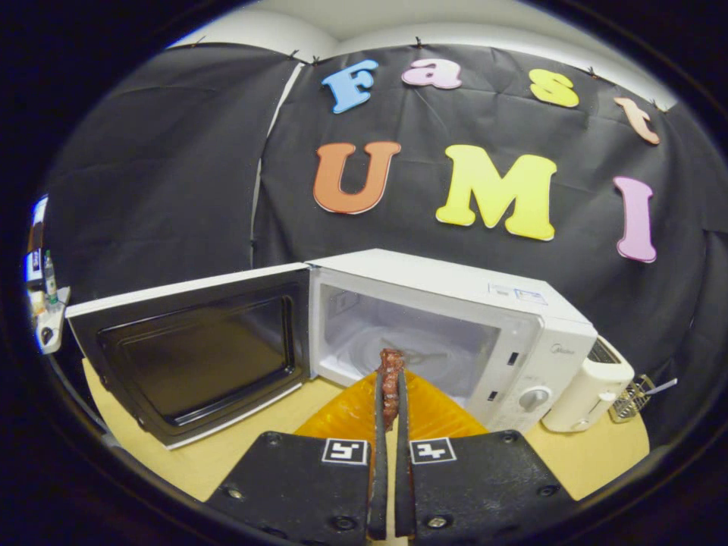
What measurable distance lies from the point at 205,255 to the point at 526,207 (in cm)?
114.2

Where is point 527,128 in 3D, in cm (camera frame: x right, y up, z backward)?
(49.5, 52.0, -50.0)

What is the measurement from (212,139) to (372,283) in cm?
111.9

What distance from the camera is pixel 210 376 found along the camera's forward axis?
0.784ft

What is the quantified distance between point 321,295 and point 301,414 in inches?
8.80

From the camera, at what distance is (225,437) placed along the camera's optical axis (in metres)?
0.23

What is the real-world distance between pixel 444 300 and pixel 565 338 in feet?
0.53

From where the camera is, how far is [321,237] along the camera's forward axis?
855mm

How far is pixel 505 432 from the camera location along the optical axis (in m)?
0.06

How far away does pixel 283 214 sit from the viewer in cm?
87.3

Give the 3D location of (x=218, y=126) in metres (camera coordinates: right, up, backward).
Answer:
(-0.707, 0.787, -0.794)

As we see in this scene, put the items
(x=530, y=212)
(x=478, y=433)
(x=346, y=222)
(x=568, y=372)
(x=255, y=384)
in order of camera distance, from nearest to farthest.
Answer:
1. (x=478, y=433)
2. (x=568, y=372)
3. (x=255, y=384)
4. (x=530, y=212)
5. (x=346, y=222)

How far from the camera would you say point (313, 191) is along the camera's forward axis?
0.83 m

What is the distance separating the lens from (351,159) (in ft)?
2.52

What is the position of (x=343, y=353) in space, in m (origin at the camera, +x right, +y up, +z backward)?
(-0.040, -0.174, -0.439)

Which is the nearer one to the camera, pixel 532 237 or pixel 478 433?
pixel 478 433

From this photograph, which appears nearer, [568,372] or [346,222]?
[568,372]

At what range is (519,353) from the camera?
0.24 metres

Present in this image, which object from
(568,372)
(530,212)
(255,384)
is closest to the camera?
(568,372)

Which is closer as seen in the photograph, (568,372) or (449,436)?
(449,436)

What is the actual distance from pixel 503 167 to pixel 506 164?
0.01 m

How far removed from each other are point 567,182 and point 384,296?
2.200ft

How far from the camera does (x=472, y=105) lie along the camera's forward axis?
0.57 metres
